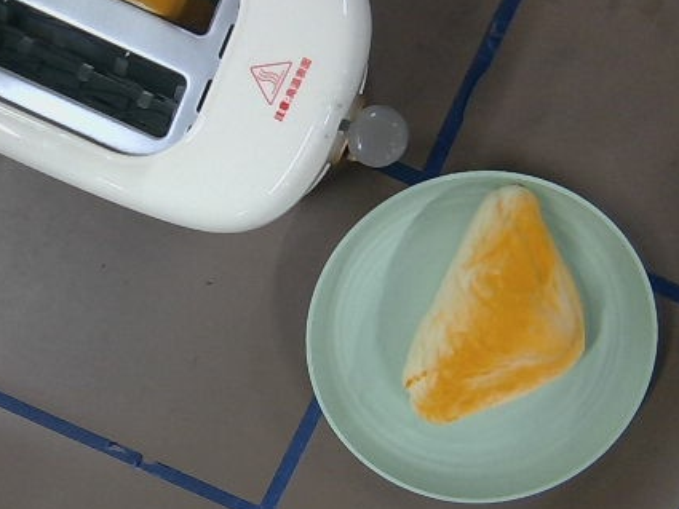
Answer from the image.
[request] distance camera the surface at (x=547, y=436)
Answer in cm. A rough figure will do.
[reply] About 45 centimetres from the camera.
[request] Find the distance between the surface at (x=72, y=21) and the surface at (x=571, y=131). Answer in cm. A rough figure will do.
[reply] Somewhere around 28 centimetres.
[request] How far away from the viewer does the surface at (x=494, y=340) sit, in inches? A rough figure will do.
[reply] It's 16 inches away.
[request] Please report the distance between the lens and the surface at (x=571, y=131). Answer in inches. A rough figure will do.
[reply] The depth is 17 inches.
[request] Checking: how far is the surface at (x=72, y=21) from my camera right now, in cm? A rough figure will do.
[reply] Depth: 28 centimetres.
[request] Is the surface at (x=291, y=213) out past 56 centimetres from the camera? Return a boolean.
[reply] false
